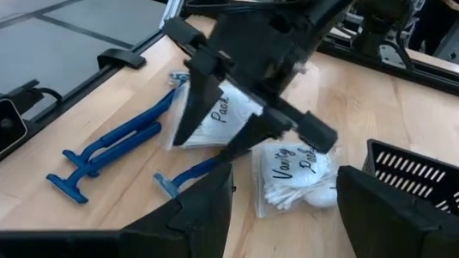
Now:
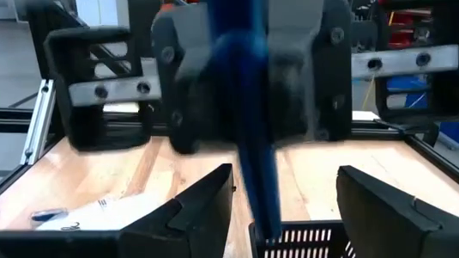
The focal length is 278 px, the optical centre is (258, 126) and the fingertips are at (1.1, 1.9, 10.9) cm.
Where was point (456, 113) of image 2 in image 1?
out of view
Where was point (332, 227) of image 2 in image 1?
[447, 170]
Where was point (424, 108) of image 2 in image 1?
out of view
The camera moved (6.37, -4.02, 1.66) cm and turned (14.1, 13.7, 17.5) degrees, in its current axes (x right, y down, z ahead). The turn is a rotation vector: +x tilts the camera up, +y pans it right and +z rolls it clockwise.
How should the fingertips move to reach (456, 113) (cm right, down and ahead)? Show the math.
Match in image 1: out of view, so can't triangulate
Depth by eye ≈ 12.3 cm
Right of the camera = (x - centre x) * depth / focal length = (456 - 258) * 12.3 / 278 = 8.8 cm
Down from the camera = (y - centre y) * depth / focal length = (113 - 126) * 12.3 / 278 = -0.6 cm
From the fingertips = (right, down, depth) - fingertips = (8.8, -0.6, 12.3) - (1.1, 1.9, 10.9) = (7.7, -2.5, 1.4) cm
Would the fingertips close on that exact spot? no
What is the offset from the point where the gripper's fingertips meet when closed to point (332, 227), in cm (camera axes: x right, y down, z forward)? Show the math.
Match in image 1: (447, 170)
Lens distortion: small
Without the rotation = (447, 170) rotated by (-14.1, -13.7, -17.5) degrees = (382, 187)
Parallax in x = 382 - 332 = 50 px
Pixels from centre = 382 - 258 = 124 px
Depth = (focal length * move right - pixels from centre * move ahead) / parallax = (278 * 6.37 - 124 * 1.66) / 50 = (1770.86 - 205.84) / 50 = 1565.02 / 50 = 31.3 cm
Right of the camera = (x - centre x) * depth / focal length = (332 - 258) * 31.3 / 278 = 8.3 cm
Down from the camera = (y - centre y) * depth / focal length = (227 - 126) * 31.3 / 278 = 11.4 cm
From the fingertips = (right, down, depth) - fingertips = (8.3, 11.4, 31.3) - (1.1, 1.9, 10.9) = (7.2, 9.5, 20.4) cm
Would the fingertips close on that exact spot? no
